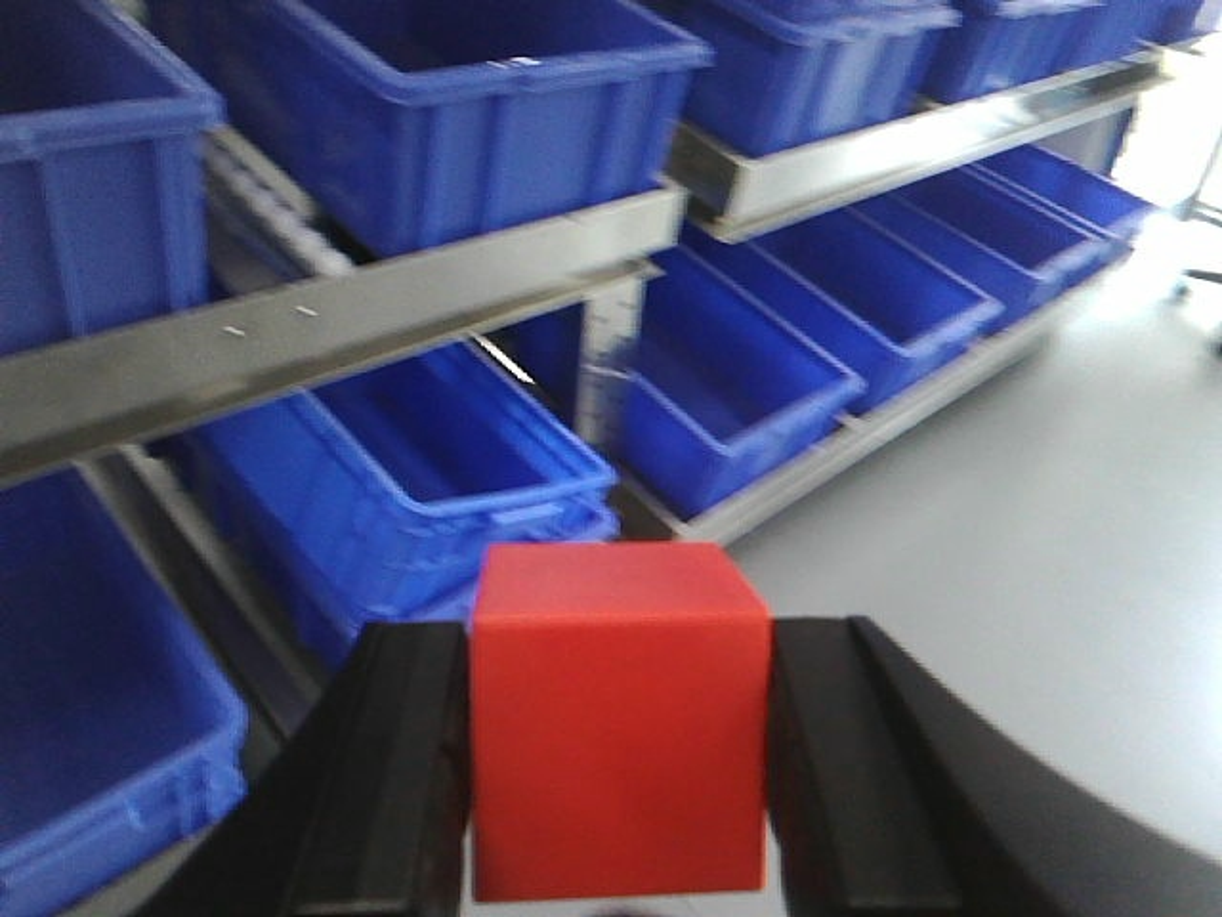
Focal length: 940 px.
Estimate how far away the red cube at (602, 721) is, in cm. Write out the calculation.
Real size: about 3.4 cm
Endpoints: (472, 723), (764, 719)
Apparent size = sqrt((764 - 472)^2 + (723 - 719)^2) = 292 px
Distance from the camera = focal length * real size / apparent size = 940 * 3.4 / 292 = 10.9 cm
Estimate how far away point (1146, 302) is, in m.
2.656
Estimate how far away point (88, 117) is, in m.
0.571
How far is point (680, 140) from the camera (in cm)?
108.5
